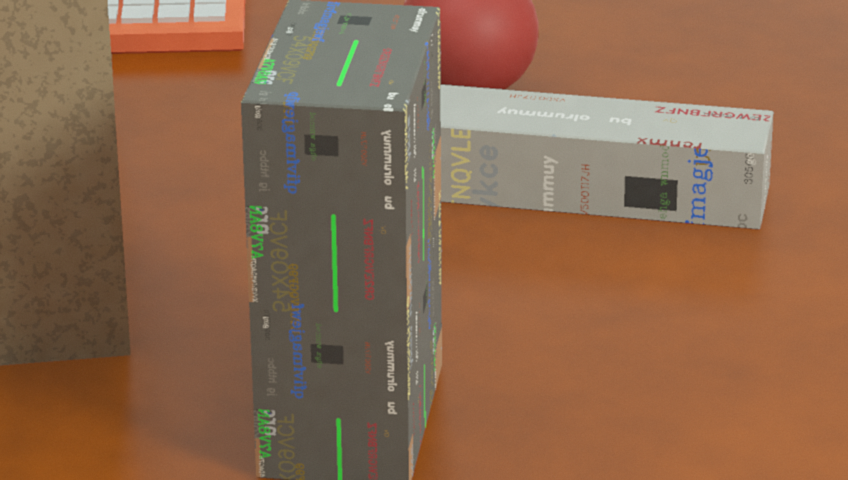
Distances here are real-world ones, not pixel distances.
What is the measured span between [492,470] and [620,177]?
8.89 inches

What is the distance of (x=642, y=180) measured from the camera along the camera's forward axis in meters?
1.300

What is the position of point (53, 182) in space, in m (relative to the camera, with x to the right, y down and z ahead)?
(-0.152, -0.024, 1.161)

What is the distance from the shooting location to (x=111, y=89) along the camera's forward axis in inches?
45.09

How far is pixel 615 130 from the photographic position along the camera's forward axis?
1.303m

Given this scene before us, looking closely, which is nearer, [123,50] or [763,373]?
[763,373]

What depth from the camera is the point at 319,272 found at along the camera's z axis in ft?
3.509

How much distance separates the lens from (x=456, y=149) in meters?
1.312

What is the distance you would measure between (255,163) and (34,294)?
0.174 meters

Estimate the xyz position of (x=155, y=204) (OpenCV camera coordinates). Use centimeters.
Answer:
(-12.6, -1.7, 132.8)

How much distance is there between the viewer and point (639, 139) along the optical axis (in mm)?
1294

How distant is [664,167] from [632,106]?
0.044 metres

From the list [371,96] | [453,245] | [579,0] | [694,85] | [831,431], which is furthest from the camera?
[579,0]

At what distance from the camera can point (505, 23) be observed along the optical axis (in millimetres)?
1393

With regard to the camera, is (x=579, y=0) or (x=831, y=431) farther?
(x=579, y=0)

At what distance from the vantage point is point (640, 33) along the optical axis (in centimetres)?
149.9

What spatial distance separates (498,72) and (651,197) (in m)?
0.134
